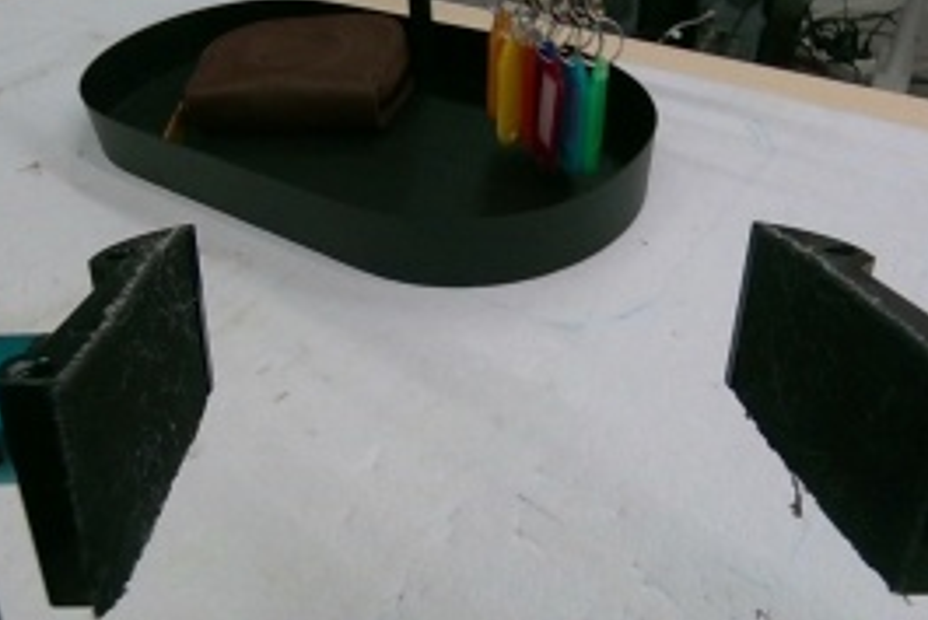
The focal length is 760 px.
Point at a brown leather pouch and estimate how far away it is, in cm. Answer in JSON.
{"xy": [292, 75], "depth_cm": 36.6}
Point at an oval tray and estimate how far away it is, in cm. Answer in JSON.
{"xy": [397, 173], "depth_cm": 34.0}
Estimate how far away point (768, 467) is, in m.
0.210
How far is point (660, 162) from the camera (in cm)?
33.1
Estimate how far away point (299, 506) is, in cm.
21.3
